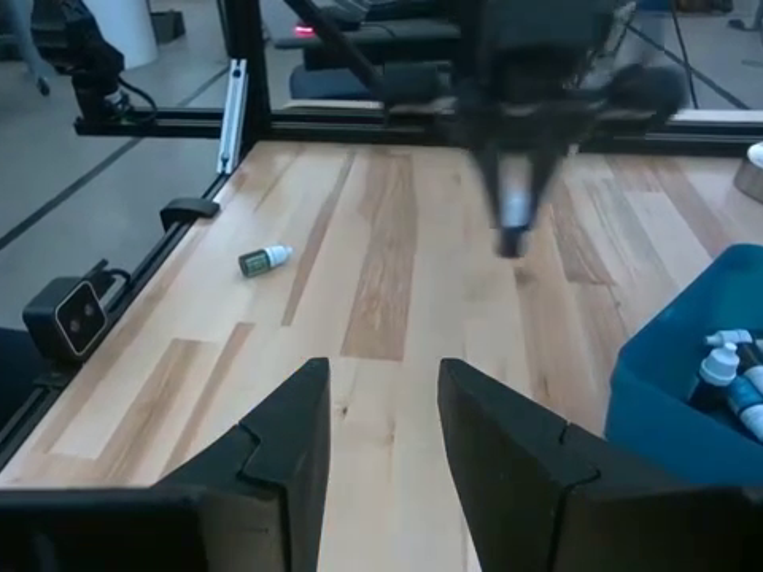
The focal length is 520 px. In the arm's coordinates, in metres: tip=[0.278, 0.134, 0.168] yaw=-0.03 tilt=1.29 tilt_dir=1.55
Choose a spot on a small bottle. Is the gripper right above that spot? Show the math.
Small bottle: pixel (755, 413)
Where the gripper would land: below the image
Gap right in the image ≈ 0.236 m
Gap up in the image ≈ 0.125 m
Image right, in the arm's axes = (cos(yaw), sin(yaw)) = (cos(-0.03), sin(-0.03)) = (1.000, -0.030)
Image up, in the arm's axes = (-sin(yaw), cos(yaw)) = (0.030, 1.000)
Move = gap right * image right + gap up * image up = 0.236 * (1.000, -0.030) + 0.125 * (0.030, 1.000) = (0.240, 0.118) m
New position = tip + move = (0.278, 0.134) + (0.240, 0.118) = (0.518, 0.252) m
Distance to move = sqrt(0.240^2 + 0.118^2) = 0.267 m
Lined up (within 0.02 m)? 0.267 >= 0.02, so no
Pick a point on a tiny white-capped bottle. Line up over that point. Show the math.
Tiny white-capped bottle: pixel (755, 371)
Where the gripper would land: below the image
Gap right in the image ≈ 0.255 m
Gap up in the image ≈ 0.157 m
Image right, in the arm's axes = (cos(yaw), sin(yaw)) = (cos(-0.03), sin(-0.03)) = (1.000, -0.030)
Image up, in the arm's axes = (-sin(yaw), cos(yaw)) = (0.030, 1.000)
Move = gap right * image right + gap up * image up = 0.255 * (1.000, -0.030) + 0.157 * (0.030, 1.000) = (0.260, 0.149) m
New position = tip + move = (0.278, 0.134) + (0.260, 0.149) = (0.538, 0.283) m
Distance to move = sqrt(0.260^2 + 0.149^2) = 0.300 m
Lined up before moving (within 0.02 m)? 0.300 >= 0.02, so no
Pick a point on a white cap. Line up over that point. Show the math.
White cap: pixel (720, 364)
Where the gripper would land: below the image
Gap right in the image ≈ 0.219 m
Gap up in the image ≈ 0.145 m
Image right, in the arm's axes = (cos(yaw), sin(yaw)) = (cos(-0.03), sin(-0.03)) = (1.000, -0.030)
Image up, in the arm's axes = (-sin(yaw), cos(yaw)) = (0.030, 1.000)
Move = gap right * image right + gap up * image up = 0.219 * (1.000, -0.030) + 0.145 * (0.030, 1.000) = (0.223, 0.138) m
New position = tip + move = (0.278, 0.134) + (0.223, 0.138) = (0.501, 0.272) m
Distance to move = sqrt(0.223^2 + 0.138^2) = 0.262 m
Lined up before moving (within 0.02 m)? 0.262 >= 0.02, so no
